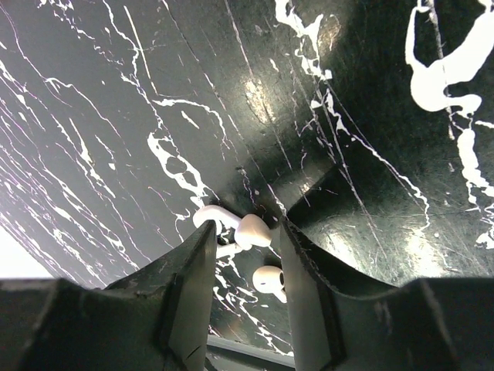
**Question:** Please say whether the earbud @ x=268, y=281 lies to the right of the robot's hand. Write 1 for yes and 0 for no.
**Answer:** 1

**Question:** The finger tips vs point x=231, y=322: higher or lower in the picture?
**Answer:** higher

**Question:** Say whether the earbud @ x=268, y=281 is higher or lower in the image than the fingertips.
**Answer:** lower

